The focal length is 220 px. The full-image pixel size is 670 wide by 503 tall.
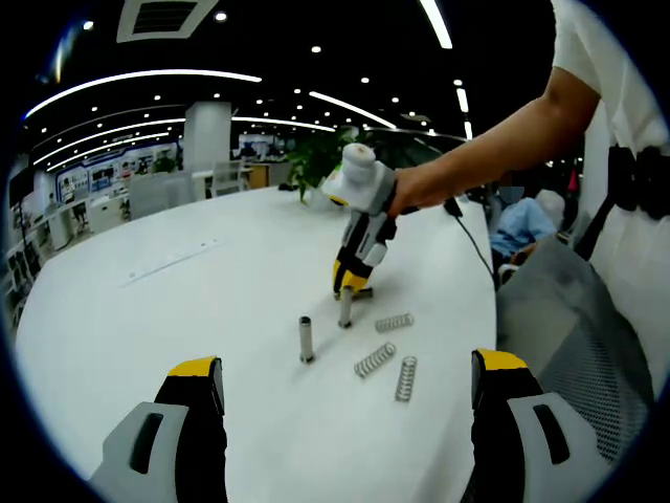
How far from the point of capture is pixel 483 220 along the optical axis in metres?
0.947

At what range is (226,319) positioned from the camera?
0.866 ft

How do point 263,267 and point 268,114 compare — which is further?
point 268,114

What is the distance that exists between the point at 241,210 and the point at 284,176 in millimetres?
4078

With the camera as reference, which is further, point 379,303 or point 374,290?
point 374,290

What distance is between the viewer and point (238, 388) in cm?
17.6

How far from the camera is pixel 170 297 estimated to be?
0.921 ft

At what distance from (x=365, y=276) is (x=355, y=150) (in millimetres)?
161

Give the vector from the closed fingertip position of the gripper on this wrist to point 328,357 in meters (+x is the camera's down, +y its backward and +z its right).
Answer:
(0.055, -0.114, -0.020)

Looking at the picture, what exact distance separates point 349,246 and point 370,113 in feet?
20.086

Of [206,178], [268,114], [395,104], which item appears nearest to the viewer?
[206,178]

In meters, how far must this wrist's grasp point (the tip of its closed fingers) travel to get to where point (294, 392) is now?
0.114

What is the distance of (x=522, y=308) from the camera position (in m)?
0.270

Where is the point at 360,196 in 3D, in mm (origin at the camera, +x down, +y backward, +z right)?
(-69, -253, 20)

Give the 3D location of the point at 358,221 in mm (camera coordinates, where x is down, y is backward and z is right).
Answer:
(-49, -315, 22)

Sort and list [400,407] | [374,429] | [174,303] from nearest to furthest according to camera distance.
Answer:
[374,429], [400,407], [174,303]

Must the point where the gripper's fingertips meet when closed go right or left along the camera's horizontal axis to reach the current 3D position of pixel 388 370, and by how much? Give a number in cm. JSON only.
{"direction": "right", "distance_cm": 4.7}

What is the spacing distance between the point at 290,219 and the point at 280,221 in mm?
37

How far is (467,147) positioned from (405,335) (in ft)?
0.836

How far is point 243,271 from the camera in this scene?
1.234ft

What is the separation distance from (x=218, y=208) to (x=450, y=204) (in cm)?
103.9

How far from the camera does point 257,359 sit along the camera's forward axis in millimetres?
214

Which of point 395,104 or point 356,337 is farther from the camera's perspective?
point 395,104

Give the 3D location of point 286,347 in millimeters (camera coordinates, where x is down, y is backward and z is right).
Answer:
(106, -237, -66)

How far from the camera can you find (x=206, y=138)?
4.009 metres

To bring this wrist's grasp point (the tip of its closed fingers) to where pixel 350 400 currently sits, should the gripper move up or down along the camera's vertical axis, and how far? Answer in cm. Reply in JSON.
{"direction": "down", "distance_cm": 8.1}

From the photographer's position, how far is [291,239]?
1.729 feet
